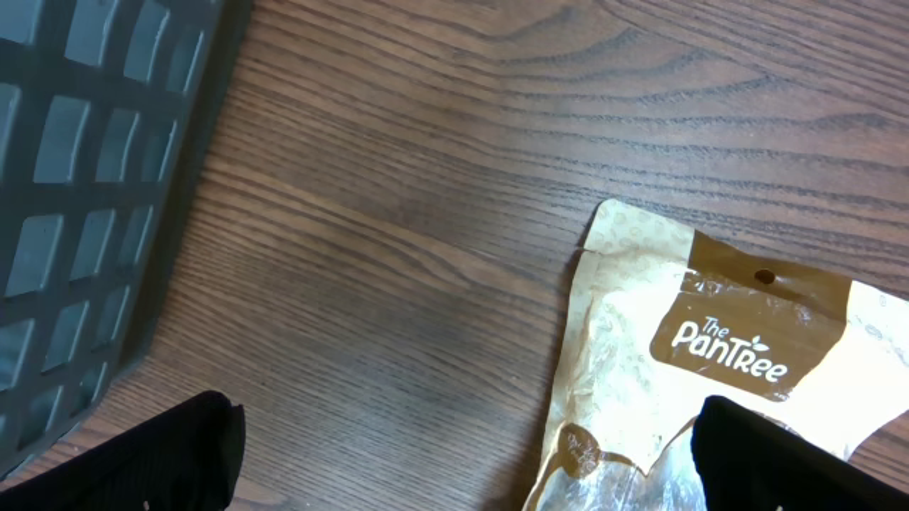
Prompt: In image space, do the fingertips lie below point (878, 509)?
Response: no

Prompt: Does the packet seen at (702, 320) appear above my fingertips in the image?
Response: yes

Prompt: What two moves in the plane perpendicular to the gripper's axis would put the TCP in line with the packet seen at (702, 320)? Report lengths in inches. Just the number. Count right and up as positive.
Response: [4.2, -1.6]

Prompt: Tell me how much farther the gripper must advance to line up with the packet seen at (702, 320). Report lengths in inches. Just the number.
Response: 3.8

